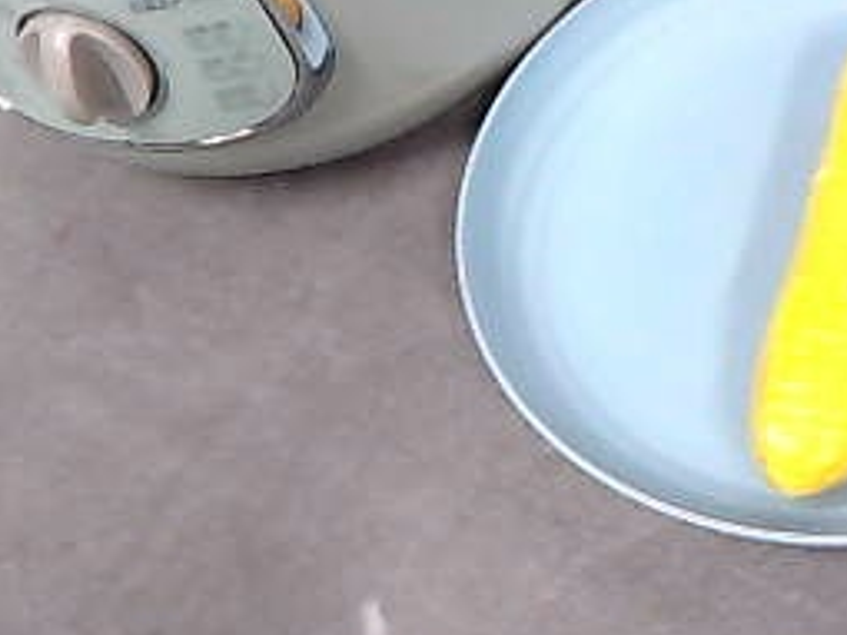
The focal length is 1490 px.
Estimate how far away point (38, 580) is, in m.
0.440
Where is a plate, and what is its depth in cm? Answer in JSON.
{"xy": [649, 144], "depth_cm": 44.1}
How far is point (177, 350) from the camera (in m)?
0.463
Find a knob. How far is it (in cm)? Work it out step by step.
Location: (88, 61)
Edges: (47, 11), (132, 118)
Span in the image = sqrt((132 - 47)**2 + (118 - 11)**2) = 137 px
Actual span ~ 3.7 cm
Depth = focal length * actual span / span in the image = 1490 * 3.7 / 137 = 40.2 cm
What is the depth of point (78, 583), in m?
0.436
